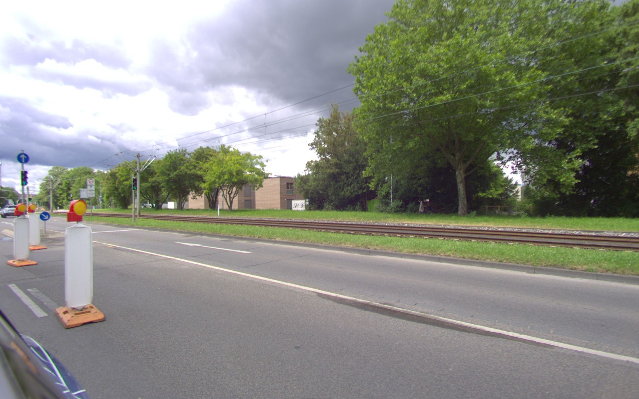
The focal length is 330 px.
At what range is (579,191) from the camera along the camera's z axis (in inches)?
986

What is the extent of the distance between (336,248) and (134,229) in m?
15.0

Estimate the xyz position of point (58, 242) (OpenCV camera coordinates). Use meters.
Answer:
(-9.88, 1.68, 12.82)

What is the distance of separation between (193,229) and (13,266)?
8.77 metres

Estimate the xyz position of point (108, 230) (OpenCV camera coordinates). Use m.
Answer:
(-12.05, 1.81, 19.41)

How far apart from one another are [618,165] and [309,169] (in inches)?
1208

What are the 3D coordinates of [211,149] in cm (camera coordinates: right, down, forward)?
(-1377, -639, 4422)

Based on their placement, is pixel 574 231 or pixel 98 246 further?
pixel 574 231

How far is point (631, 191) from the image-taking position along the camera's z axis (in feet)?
79.7

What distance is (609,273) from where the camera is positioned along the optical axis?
6211 mm

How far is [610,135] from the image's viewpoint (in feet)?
76.8

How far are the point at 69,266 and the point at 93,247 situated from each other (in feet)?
13.3

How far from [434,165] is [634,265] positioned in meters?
24.0

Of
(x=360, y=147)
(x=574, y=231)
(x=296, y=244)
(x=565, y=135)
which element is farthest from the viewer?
(x=360, y=147)

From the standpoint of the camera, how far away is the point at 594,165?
896 inches

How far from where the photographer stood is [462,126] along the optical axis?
2287cm

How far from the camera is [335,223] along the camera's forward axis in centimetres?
2348

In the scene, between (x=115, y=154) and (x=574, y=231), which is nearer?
(x=574, y=231)

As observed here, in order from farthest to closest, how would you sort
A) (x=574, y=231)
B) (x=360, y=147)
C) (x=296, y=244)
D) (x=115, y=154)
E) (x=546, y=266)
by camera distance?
(x=115, y=154), (x=360, y=147), (x=574, y=231), (x=296, y=244), (x=546, y=266)

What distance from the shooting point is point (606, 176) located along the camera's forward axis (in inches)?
904

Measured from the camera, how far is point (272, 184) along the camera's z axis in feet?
192

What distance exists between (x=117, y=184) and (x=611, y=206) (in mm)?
64505

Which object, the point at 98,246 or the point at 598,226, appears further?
the point at 598,226
